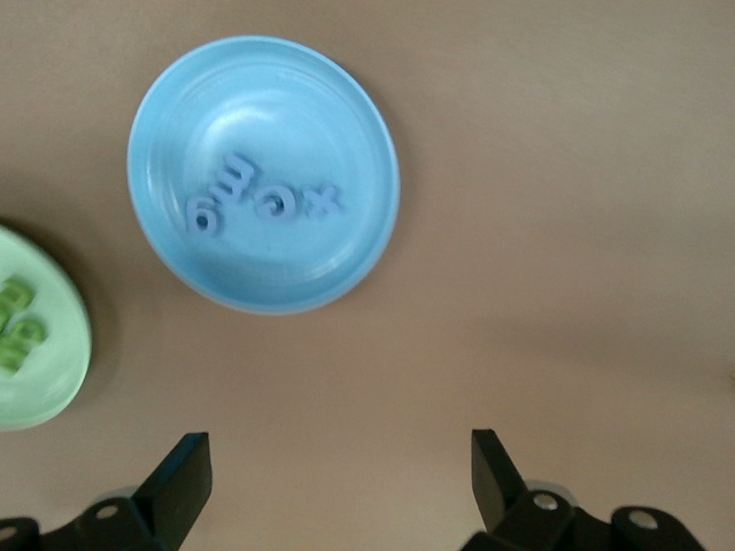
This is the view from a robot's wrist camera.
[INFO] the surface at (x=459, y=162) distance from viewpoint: 336 mm.
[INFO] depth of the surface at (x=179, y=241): 349 mm.
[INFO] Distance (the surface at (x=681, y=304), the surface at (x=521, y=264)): 141 mm.
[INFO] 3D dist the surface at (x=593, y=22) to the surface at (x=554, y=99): 53 mm.
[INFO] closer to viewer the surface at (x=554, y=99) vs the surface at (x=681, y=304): The surface at (x=554, y=99).
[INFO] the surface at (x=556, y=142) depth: 329 mm.
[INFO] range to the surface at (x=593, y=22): 302 mm.
